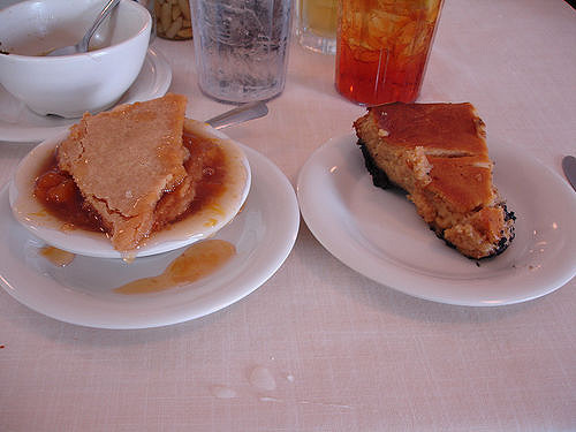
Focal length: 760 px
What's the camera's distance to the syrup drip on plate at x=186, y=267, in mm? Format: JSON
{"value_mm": 357}
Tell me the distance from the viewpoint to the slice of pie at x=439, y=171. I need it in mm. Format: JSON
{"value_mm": 391}
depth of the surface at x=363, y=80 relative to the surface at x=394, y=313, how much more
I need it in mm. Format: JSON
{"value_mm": 132}
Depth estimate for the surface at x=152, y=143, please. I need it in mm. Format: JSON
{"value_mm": 368}
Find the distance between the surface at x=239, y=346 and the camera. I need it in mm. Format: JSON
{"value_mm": 335}
